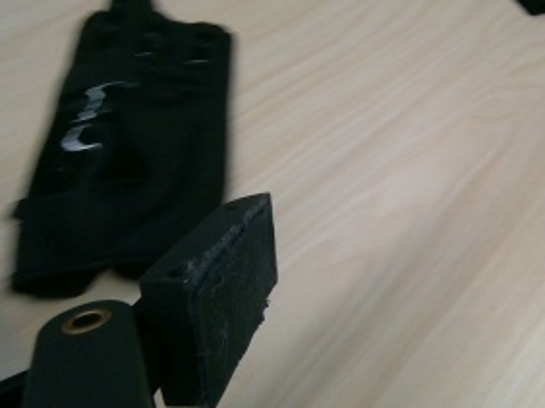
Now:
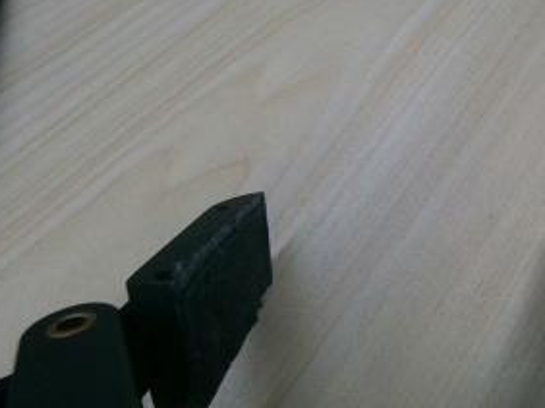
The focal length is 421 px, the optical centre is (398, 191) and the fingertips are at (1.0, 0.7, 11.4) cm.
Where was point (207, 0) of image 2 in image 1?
[346, 145]
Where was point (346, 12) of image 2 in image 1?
[427, 167]
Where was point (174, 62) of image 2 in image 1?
[330, 185]
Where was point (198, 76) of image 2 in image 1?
[344, 197]
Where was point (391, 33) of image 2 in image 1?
[451, 186]
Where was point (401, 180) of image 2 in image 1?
[450, 280]
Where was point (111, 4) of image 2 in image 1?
[290, 136]
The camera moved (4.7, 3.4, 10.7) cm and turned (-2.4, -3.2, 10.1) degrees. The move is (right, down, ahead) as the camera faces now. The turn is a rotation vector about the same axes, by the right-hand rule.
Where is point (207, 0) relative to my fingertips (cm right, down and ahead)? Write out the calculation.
Match in image 1: (346, 145)
Lens distortion: small
With the camera's turn undone = (346, 145) rotated by (2.4, 3.2, -10.1) degrees = (361, 135)
Disparity in x = 361 - 207 = 154 px
Pixels from centre = 361 - 398 = -37 px
Depth = (focal length · move right - pixels from centre · move ahead) / disparity = (421 · 4.7 - (-37) · 10.7) / 154 = (1978.7 - (-395.9)) / 154 = 2374.6 / 154 = 15.4 cm
Right of the camera = (x - centre x) · depth / focal length = (207 - 398) · 15.4 / 421 = -7.0 cm
Down from the camera = (y - centre y) · depth / focal length = (0 - 191) · 15.4 / 421 = -7.0 cm
Offset = (right, down, depth) - fingertips = (-7.0, -7.0, 15.4) - (1.0, 0.7, 11.4) = (-8.0, -7.7, 4.0) cm
Between the fingers? no
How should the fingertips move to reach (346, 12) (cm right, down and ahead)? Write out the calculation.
Match in image 1: (427, 167)
Lens distortion: small
With the camera's turn undone = (427, 167) rotated by (2.4, 3.2, -10.1) degrees = (444, 142)
Disparity in y = 142 - 12 = 130 px
Pixels from centre = 142 - 191 = -49 px
Depth = (focal length · move down - pixels from centre · move ahead) / disparity = (421 · 3.4 - (-49) · 10.7) / 130 = (1431.4 - (-524.3)) / 130 = 1955.7 / 130 = 15.0 cm
Right of the camera = (x - centre x) · depth / focal length = (346 - 398) · 15.0 / 421 = -1.9 cm
Down from the camera = (y - centre y) · depth / focal length = (12 - 191) · 15.0 / 421 = -6.4 cm
Offset = (right, down, depth) - fingertips = (-1.9, -6.4, 15.0) - (1.0, 0.7, 11.4) = (-2.9, -7.1, 3.6) cm
Between the fingers? no
